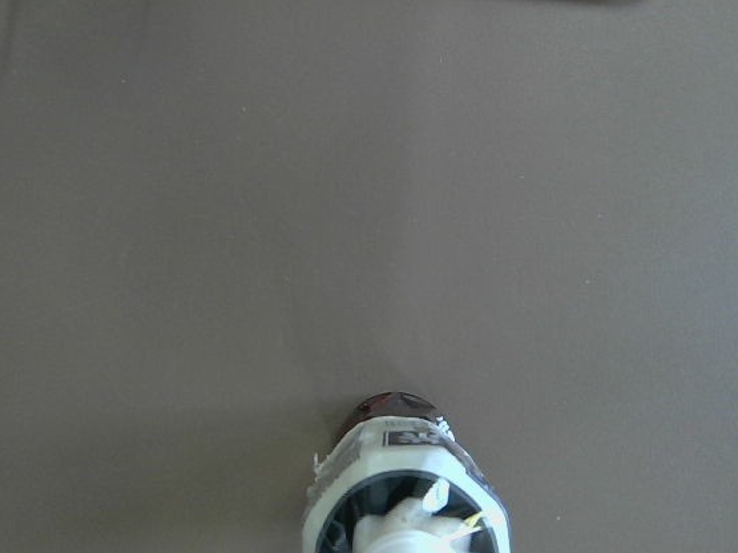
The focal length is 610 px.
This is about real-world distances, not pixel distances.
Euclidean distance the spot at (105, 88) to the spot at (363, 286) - 7.8 in
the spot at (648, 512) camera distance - 13.2 in
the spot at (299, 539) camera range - 13.3 in
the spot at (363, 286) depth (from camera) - 13.9 in
